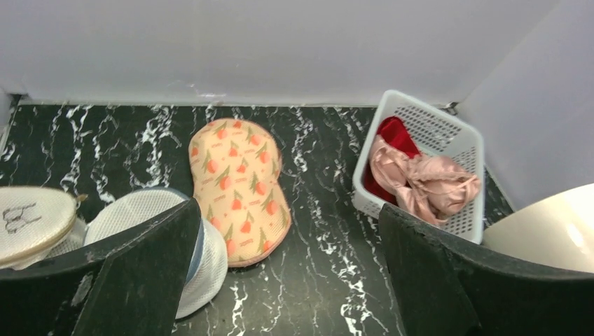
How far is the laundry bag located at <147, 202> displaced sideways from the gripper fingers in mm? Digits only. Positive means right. -201
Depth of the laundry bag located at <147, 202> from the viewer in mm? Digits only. 422
